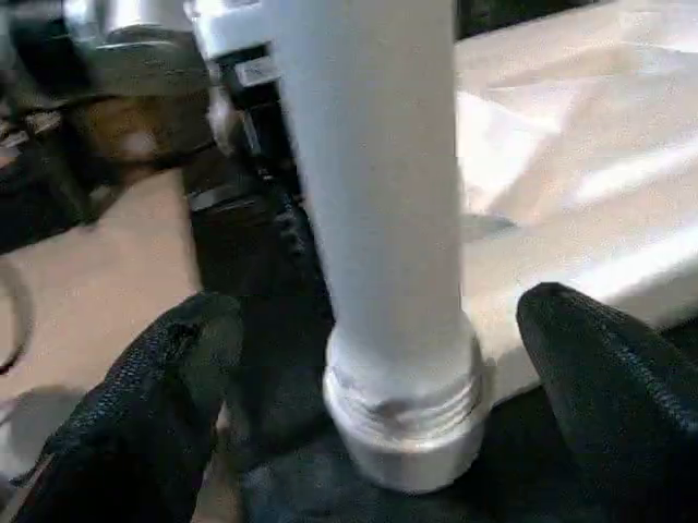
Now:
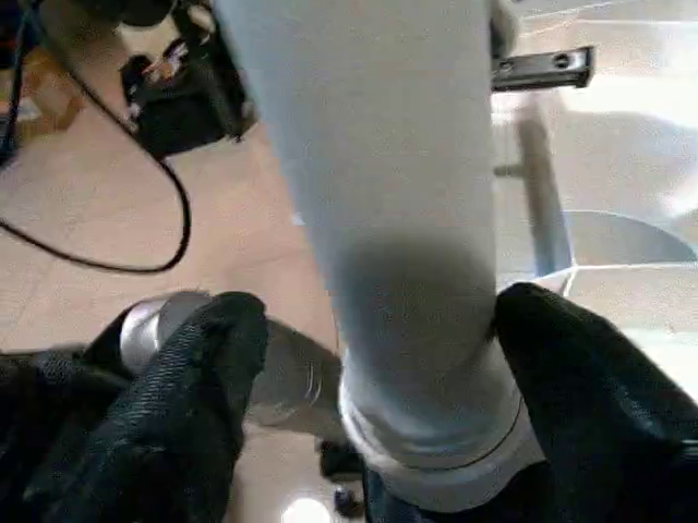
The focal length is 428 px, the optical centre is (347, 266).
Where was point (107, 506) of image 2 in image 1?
on the gripper
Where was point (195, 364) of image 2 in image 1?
on the gripper
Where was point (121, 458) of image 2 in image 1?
on the gripper
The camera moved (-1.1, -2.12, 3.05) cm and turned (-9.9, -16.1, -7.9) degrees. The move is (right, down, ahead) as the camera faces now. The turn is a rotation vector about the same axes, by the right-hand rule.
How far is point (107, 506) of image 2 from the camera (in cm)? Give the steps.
Same point in image 1: it moves with the camera, so can't triangulate
Depth by eye ≈ 5.5 cm
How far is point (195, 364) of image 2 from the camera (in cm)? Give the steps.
Same point in image 1: it moves with the camera, so can't triangulate
Depth by eye ≈ 7.5 cm
